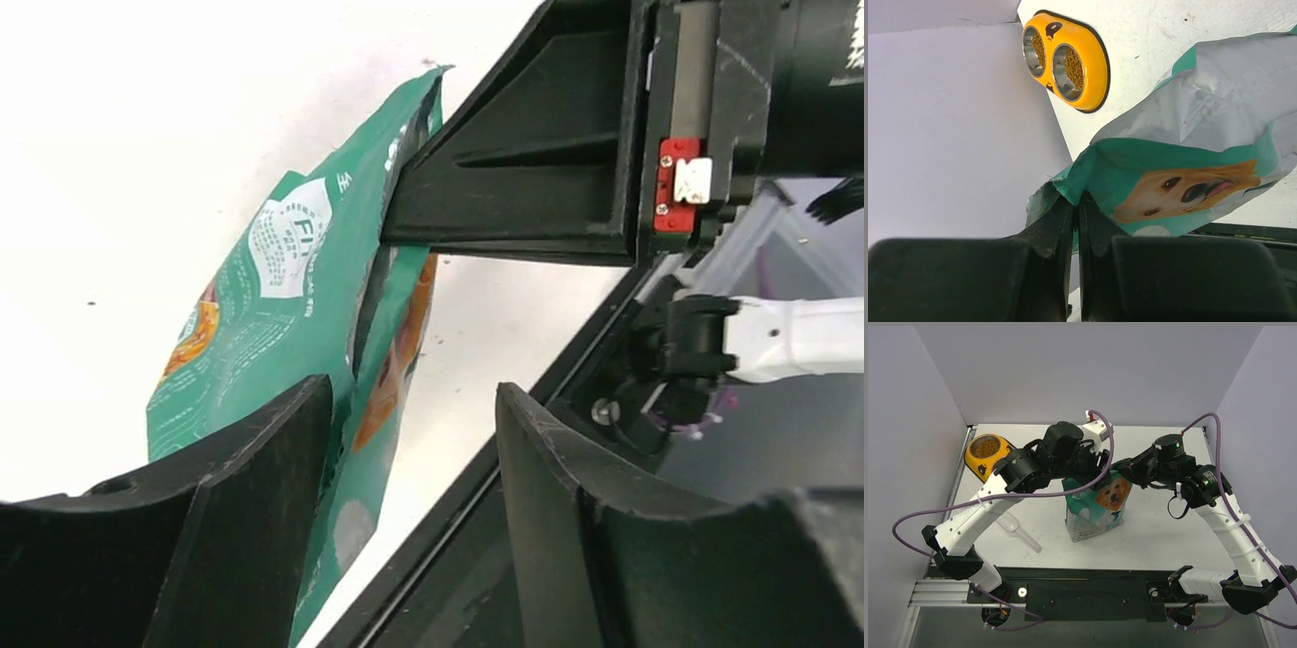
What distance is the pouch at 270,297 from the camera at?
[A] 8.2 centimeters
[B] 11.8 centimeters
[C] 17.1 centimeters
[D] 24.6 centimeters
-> D
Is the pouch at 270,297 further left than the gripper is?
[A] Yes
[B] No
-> A
